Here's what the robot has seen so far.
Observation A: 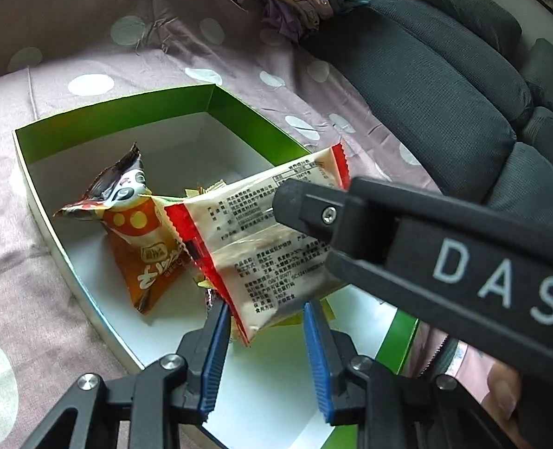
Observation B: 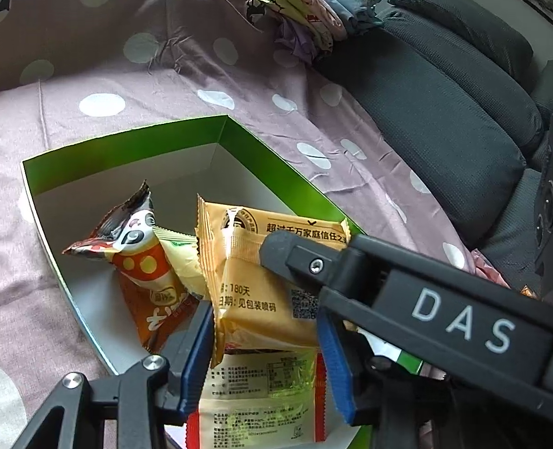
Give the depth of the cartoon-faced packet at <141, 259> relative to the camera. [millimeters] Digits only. 150
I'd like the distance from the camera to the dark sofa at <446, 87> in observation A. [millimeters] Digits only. 606
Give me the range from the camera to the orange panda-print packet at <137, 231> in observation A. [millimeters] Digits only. 151
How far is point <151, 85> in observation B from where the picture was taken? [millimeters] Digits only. 391
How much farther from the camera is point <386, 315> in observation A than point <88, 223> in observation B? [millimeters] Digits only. 51
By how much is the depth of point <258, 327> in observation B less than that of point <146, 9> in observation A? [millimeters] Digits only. 278
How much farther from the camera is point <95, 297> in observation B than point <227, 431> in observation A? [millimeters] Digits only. 31
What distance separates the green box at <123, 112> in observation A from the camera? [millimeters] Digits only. 198
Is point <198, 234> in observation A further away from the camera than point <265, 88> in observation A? nope
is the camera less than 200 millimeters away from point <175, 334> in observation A yep
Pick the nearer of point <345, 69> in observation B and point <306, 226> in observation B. point <306, 226> in observation B
